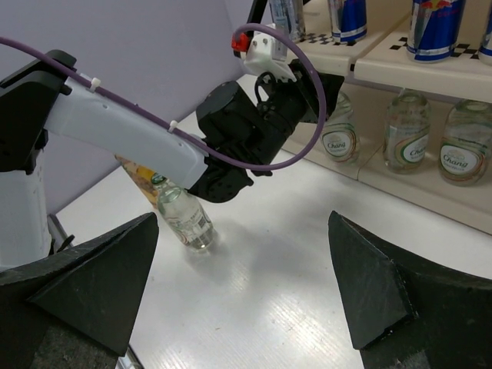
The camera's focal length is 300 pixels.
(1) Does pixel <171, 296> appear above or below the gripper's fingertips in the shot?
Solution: In the shot, pixel <171, 296> is below the gripper's fingertips.
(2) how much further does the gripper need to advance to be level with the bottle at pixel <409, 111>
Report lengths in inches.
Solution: I'd say 11.0 in.
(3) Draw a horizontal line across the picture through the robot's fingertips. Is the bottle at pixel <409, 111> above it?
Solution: Yes.
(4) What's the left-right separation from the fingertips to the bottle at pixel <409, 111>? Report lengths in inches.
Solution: Close to 9.0 in to the right.
